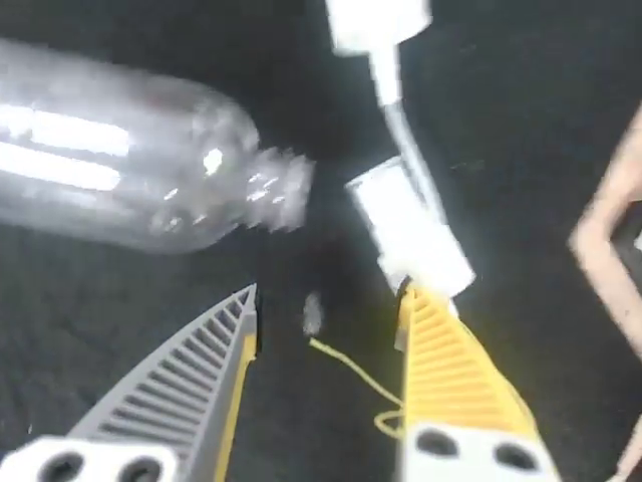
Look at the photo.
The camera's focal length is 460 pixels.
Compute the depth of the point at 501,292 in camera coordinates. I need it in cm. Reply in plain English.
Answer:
Seen from the camera, the point at 501,292 lies at a depth of 15.1 cm.
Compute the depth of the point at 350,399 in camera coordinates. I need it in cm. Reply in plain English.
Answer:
Seen from the camera, the point at 350,399 lies at a depth of 15.9 cm.
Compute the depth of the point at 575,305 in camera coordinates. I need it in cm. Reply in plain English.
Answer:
Seen from the camera, the point at 575,305 lies at a depth of 15.1 cm.
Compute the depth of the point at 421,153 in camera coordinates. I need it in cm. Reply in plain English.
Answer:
Seen from the camera, the point at 421,153 lies at a depth of 14.9 cm.
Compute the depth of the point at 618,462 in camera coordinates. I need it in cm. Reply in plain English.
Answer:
Seen from the camera, the point at 618,462 lies at a depth of 15.5 cm.
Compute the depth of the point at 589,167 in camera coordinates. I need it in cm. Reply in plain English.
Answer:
Seen from the camera, the point at 589,167 lies at a depth of 14.7 cm.
